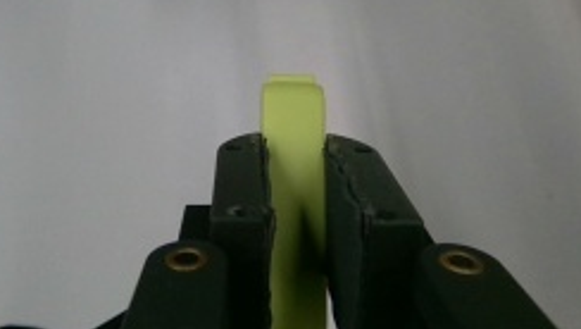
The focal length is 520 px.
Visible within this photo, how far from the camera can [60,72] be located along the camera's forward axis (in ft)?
0.718

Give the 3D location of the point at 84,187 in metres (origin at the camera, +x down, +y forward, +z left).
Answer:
(0.009, 0.197, 0.081)

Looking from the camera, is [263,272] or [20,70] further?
[20,70]

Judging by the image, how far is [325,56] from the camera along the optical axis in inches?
8.67

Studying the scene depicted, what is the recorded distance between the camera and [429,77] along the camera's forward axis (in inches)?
8.47

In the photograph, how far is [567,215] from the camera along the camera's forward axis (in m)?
0.191

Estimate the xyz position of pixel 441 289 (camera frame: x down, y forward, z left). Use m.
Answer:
(0.015, 0.065, -0.018)

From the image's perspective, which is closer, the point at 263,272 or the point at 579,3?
the point at 263,272

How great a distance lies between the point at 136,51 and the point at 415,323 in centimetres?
18.6

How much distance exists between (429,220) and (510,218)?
28 mm

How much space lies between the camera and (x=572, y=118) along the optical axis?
20.7cm

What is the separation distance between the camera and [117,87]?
0.707ft

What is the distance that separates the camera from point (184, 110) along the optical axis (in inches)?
8.27

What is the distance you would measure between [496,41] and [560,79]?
0.029 m

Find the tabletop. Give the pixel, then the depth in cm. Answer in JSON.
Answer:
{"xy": [96, 91], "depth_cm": 21.5}

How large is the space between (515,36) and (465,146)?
0.058 meters

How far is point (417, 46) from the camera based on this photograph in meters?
0.221

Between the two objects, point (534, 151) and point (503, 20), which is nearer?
point (534, 151)
